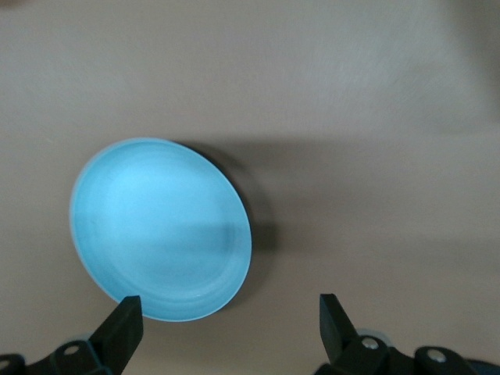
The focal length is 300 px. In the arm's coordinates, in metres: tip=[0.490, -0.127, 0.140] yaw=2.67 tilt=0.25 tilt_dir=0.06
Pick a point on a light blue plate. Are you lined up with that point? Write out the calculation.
Light blue plate: pixel (158, 219)
Going straight down, the gripper lands at: (271, 212)
Gap right in the image: about -0.125 m
Gap up in the image: about -0.013 m
Image right, in the arm's axes = (cos(yaw), sin(yaw)) = (cos(2.67), sin(2.67)) = (-0.891, 0.454)
Image up, in the arm's axes = (-sin(yaw), cos(yaw)) = (-0.454, -0.891)
Move = gap right * image right + gap up * image up = -0.125 * (-0.891, 0.454) + (-0.013) * (-0.454, -0.891) = (0.117, -0.045) m
New position = tip + move = (0.490, -0.127) + (0.117, -0.045) = (0.607, -0.172) m
Length of the move = sqrt(0.117^2 + (-0.045)^2) = 0.125 m
Lined up (within 0.02 m)? 0.125 >= 0.02, so no
